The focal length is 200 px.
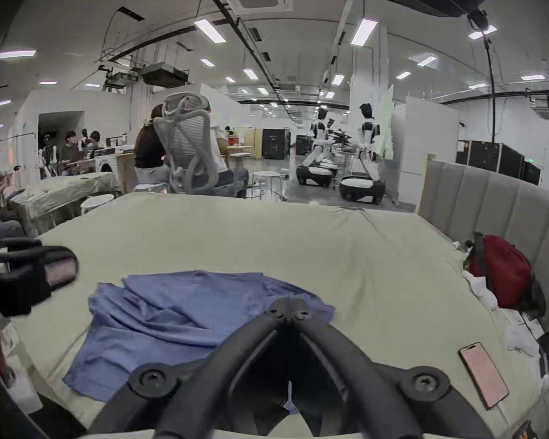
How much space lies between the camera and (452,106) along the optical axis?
173.90 inches

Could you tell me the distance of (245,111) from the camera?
6.959 meters

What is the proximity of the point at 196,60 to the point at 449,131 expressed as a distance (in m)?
8.008

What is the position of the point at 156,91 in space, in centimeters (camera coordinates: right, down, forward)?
(-458.3, -469.6, 551.7)

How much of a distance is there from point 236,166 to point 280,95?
701.0 cm

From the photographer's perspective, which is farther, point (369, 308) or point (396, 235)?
point (396, 235)

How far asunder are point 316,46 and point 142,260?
24.655 feet

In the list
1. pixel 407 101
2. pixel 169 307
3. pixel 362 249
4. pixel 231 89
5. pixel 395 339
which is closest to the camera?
pixel 395 339

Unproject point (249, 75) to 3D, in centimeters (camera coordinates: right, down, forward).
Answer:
(-106.2, -533.5, 602.6)

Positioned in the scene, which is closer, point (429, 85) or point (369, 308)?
point (369, 308)

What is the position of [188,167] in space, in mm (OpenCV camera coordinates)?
(-608, -358, 1269)

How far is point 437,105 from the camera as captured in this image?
1.907 meters

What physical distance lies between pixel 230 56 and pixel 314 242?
24.850 ft

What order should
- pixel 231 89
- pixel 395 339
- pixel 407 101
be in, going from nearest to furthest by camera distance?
pixel 395 339
pixel 407 101
pixel 231 89

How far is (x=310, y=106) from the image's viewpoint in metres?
6.637

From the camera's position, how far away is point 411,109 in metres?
2.107

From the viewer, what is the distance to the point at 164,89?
5495 mm

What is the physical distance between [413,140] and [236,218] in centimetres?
288.3

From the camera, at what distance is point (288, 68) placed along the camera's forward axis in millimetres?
6171

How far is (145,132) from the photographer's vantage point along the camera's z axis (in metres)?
1.431

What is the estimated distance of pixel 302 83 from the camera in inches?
256.81

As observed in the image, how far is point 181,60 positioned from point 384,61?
679.8cm

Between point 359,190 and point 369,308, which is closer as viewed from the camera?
point 369,308
